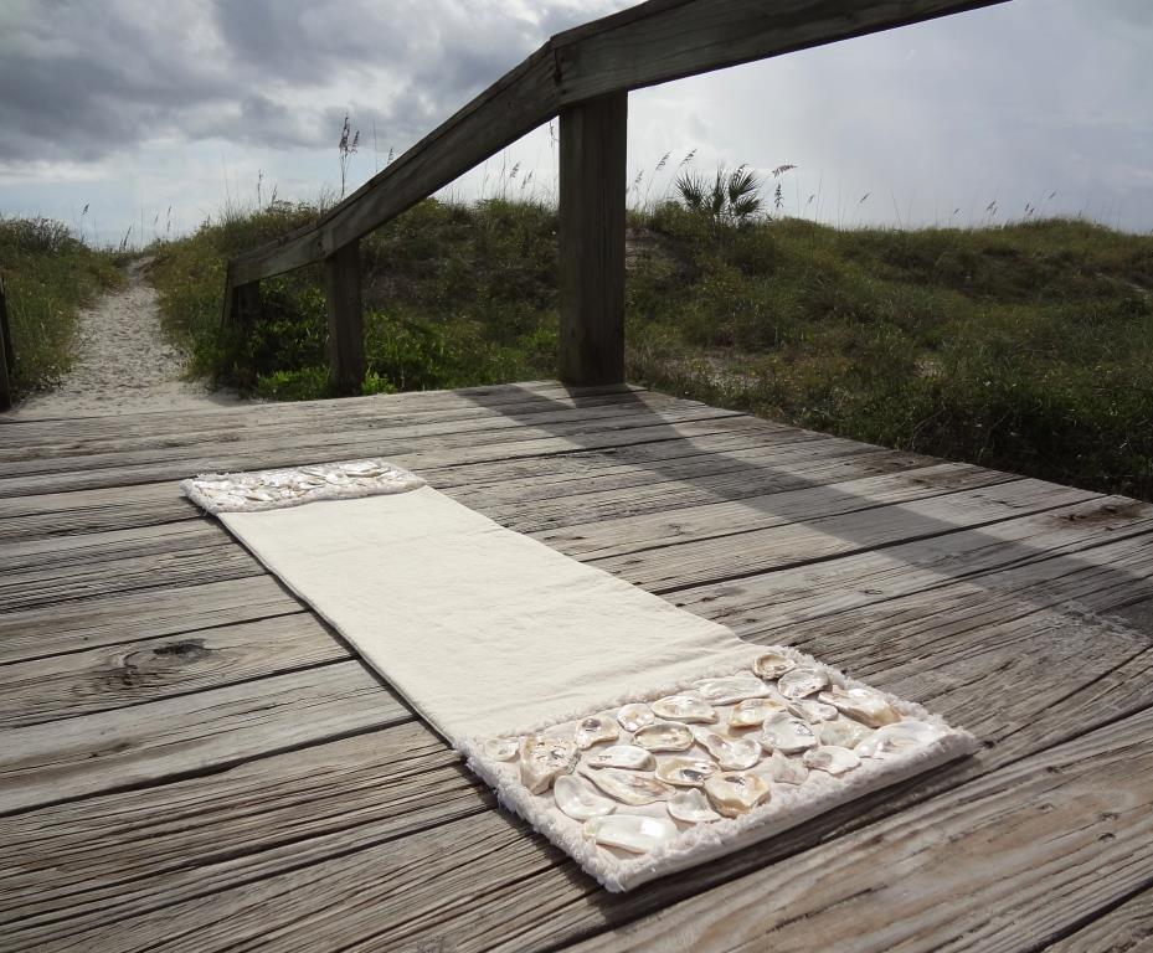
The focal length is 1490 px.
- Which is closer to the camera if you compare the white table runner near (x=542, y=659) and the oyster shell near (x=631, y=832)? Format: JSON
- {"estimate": "oyster shell"}
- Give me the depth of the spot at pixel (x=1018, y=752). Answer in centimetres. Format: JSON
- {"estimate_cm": 152.7}
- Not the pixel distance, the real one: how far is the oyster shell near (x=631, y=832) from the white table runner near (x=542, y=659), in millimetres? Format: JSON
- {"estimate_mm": 342}
